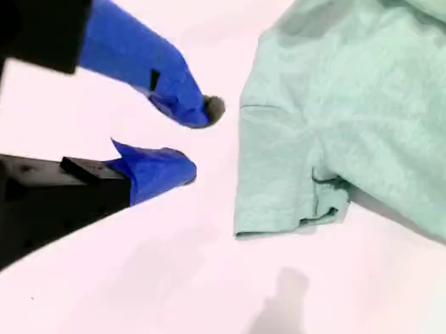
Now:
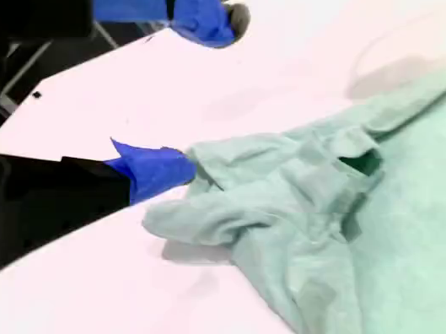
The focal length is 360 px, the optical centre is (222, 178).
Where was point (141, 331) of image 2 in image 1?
[219, 202]
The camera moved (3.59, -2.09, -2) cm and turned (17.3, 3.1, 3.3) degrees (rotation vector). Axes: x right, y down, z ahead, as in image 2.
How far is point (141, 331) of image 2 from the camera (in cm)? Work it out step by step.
Same point in image 1: (219, 202)
Lens distortion: too large to triangulate
Estimated depth ≈ 20.4 cm
